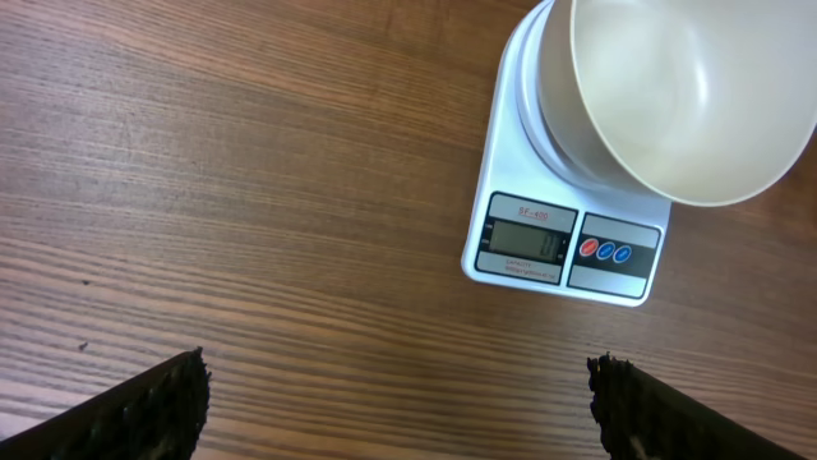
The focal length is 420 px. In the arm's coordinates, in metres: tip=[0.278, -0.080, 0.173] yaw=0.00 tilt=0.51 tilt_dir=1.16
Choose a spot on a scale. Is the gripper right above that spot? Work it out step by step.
Scale: pixel (566, 234)
Spot straight below the gripper: (347, 283)
Gap right in the picture ≈ 0.151 m
Gap up in the picture ≈ 0.033 m
Picture right, in the arm's axes = (cos(yaw), sin(yaw)) = (cos(0.00), sin(0.00)) = (1.000, 0.000)
Picture up, in the arm's axes = (-sin(yaw), cos(yaw)) = (0.000, 1.000)
Move = gap right · picture right + gap up · picture up = 0.151 · (1.000, 0.000) + 0.033 · (0.000, 1.000) = (0.151, 0.033) m
Target = tip + move = (0.278, -0.080) + (0.151, 0.033) = (0.429, -0.047) m
Length of the move = √(0.151² + 0.033²) = 0.155 m
Lined up (within 0.02 m)? 0.155 ≥ 0.02, so no
